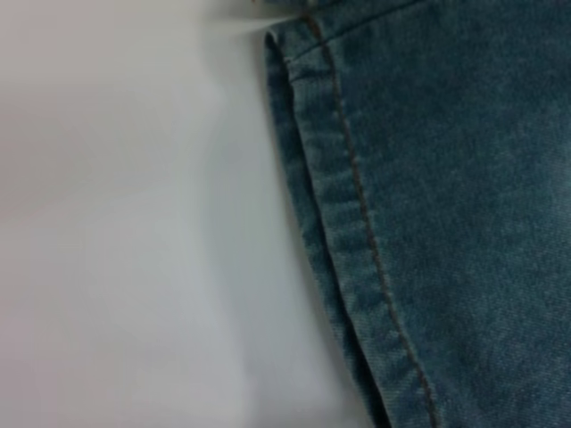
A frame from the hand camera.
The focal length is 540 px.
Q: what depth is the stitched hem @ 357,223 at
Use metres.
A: Looks like 0.189 m.
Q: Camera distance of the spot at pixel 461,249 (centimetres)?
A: 18.7 cm.
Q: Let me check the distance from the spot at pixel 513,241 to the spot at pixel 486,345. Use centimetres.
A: Best guess: 3.7 cm.
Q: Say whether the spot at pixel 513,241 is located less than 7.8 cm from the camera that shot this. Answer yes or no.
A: no
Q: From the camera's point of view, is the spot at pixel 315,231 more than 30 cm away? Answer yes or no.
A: no
